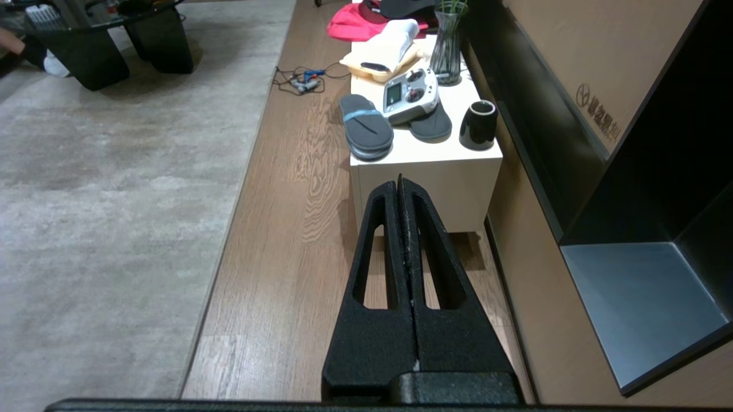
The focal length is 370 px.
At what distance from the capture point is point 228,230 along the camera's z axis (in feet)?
4.283

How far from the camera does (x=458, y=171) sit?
961 millimetres

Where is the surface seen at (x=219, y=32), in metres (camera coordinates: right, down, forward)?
(-0.952, -1.097, 2.396)

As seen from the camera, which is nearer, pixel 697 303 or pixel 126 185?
pixel 697 303

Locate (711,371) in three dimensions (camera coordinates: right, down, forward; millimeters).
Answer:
(449, 222, 472)

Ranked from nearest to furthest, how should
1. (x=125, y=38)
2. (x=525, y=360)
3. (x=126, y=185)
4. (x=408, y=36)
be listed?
(x=525, y=360)
(x=408, y=36)
(x=126, y=185)
(x=125, y=38)

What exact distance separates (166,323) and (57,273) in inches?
18.58

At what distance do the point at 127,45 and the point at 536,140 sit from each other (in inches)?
97.26

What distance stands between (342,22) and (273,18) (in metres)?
1.328

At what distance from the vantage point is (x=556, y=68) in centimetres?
81.3

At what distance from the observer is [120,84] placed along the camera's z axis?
201.9 centimetres

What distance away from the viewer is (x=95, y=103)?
1.895 metres

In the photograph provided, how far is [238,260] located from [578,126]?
103.3cm

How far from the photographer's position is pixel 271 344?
1024 mm

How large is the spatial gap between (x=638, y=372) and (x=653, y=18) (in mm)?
552

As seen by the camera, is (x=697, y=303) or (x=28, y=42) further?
(x=28, y=42)

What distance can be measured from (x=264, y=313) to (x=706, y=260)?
105.1 cm

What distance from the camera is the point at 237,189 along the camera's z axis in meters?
1.437

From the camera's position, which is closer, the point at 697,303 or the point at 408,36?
the point at 697,303

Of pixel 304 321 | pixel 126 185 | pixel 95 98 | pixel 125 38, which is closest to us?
pixel 304 321

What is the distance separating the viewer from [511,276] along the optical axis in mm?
1045

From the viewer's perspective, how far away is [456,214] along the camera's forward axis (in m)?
1.084

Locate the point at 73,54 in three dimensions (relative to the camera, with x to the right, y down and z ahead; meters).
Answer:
(-1.443, -0.721, 1.815)
